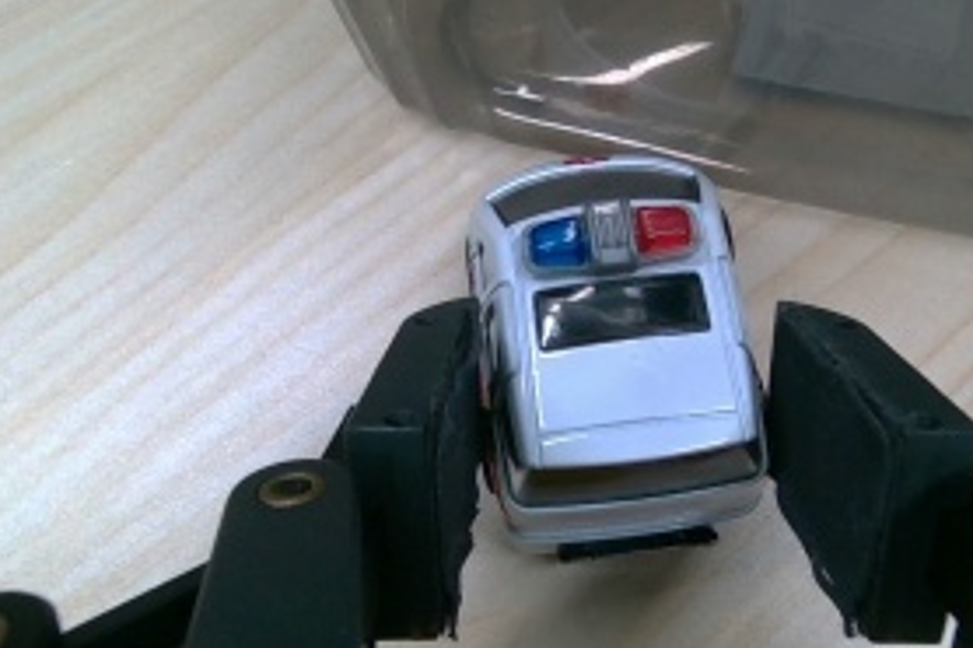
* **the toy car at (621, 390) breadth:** 3.2 cm
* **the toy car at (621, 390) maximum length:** 4.7 cm
